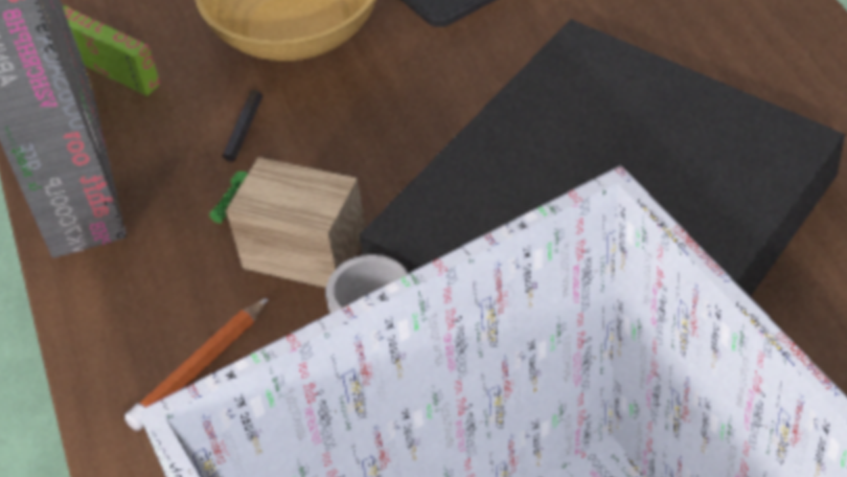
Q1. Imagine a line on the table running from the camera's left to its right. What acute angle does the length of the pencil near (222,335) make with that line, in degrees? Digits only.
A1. 50

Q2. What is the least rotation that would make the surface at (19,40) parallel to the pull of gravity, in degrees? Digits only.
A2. 0

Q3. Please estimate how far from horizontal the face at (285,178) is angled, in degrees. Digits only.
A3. 0

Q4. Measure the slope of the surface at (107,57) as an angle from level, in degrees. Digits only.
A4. 89

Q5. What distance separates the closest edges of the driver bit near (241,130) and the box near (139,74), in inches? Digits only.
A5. 2

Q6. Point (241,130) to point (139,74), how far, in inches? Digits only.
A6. 3

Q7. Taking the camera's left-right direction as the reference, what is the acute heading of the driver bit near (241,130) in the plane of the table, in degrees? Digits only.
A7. 77

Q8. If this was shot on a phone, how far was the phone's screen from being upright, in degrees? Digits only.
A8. 49

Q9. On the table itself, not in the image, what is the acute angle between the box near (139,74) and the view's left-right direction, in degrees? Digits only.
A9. 36

